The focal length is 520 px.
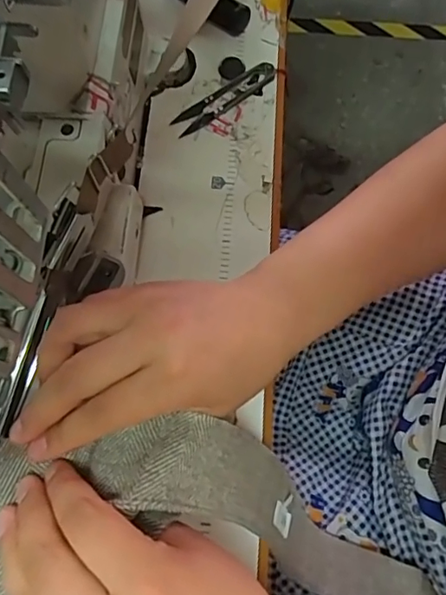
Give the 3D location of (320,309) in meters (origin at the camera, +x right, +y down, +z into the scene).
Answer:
(0.058, 0.006, 0.305)

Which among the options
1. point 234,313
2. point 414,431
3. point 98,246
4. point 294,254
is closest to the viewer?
point 234,313

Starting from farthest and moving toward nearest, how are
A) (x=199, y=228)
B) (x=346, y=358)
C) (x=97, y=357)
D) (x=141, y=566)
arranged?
(x=346, y=358), (x=199, y=228), (x=97, y=357), (x=141, y=566)

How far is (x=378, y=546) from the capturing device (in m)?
0.49

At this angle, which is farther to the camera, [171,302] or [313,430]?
[313,430]

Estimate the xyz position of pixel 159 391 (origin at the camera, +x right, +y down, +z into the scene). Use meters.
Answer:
(-0.029, 0.043, 0.249)

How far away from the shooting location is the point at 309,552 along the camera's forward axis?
46.7 cm

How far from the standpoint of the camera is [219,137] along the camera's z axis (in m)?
0.43

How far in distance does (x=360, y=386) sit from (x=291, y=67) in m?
0.95

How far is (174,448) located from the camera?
0.27m

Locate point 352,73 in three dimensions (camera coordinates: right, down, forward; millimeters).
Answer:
(329, -572, 1265)

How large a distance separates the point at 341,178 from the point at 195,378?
1.05 m

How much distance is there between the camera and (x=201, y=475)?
28.4 centimetres

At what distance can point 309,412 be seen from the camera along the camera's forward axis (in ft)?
1.89

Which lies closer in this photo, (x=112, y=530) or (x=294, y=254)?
(x=112, y=530)

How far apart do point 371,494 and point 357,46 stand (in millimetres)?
1166

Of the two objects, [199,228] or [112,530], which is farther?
[199,228]

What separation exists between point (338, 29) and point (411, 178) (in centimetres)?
116.3

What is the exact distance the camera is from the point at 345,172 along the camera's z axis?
1204 mm

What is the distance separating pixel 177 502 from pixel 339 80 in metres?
1.23

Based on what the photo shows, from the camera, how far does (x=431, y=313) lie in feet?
1.74

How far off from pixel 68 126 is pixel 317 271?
0.587ft

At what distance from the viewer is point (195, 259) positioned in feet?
1.33
